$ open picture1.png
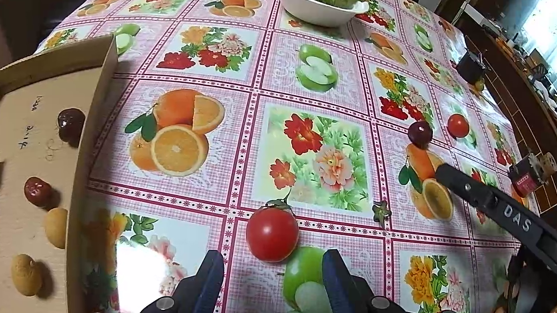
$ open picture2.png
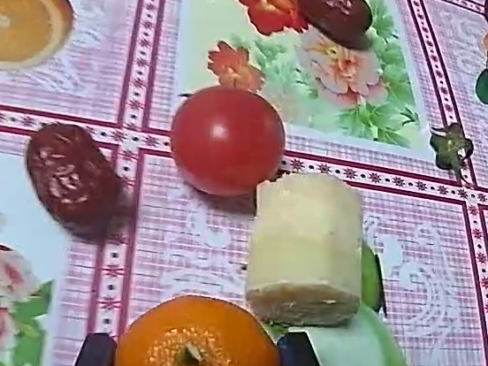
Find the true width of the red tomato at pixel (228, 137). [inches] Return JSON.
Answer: {"result_in": 1.2}
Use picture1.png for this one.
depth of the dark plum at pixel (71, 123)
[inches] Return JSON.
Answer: {"result_in": 5.6}
